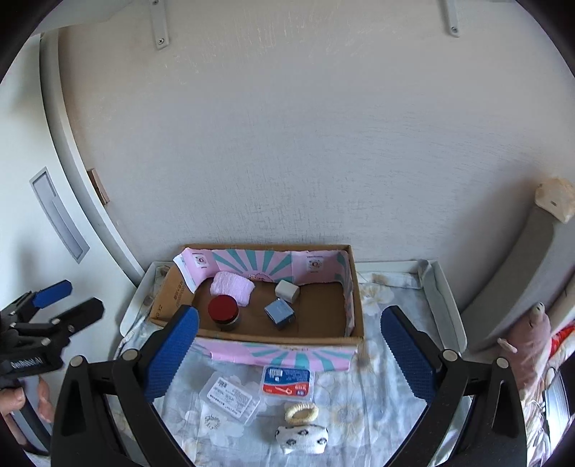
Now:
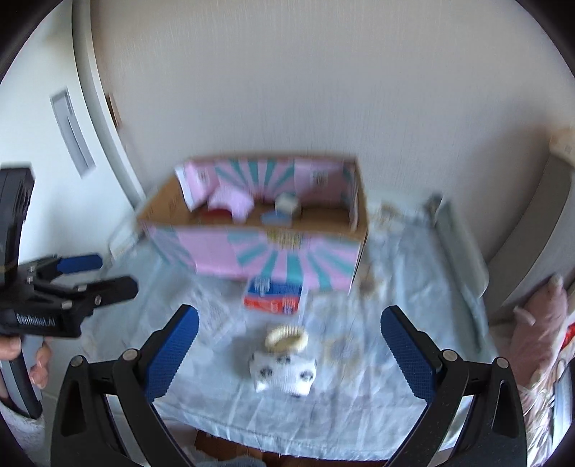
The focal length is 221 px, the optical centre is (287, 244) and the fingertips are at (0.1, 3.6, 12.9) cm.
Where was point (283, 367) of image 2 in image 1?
[304, 437]
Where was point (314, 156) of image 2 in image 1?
[309, 246]
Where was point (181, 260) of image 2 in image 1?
[197, 349]
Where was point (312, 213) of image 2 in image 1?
[310, 290]
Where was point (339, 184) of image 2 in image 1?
[334, 267]
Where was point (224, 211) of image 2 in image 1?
[227, 296]
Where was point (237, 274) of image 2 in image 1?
[251, 361]
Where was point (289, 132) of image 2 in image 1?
[284, 218]
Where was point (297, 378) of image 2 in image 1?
[315, 444]
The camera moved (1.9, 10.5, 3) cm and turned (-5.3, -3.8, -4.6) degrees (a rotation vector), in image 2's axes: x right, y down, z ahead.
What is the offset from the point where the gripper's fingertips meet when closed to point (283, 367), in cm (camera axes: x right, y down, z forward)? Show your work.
Match in image 1: (304, 437)
Lens distortion: too large to triangulate
Depth ~ 17.9 cm
Right of the camera ~ -0.4 cm
Down from the camera ~ 11.1 cm
Offset = (right, down, depth) - fingertips = (-0.4, 11.1, 17.9) - (0.1, 3.6, 12.9) = (-0.5, 7.5, 5.0) cm
Between the fingers? no
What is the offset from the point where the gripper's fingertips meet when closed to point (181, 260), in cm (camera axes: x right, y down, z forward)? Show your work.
Match in image 1: (197, 349)
Lens distortion: too large to triangulate
Depth ~ 30.2 cm
Right of the camera ~ -15.8 cm
Down from the camera ~ 2.4 cm
Offset = (right, down, depth) - fingertips = (-15.8, 2.4, 30.2) - (0.1, 3.6, 12.9) = (-15.9, -1.2, 17.3) cm
Between the fingers? no
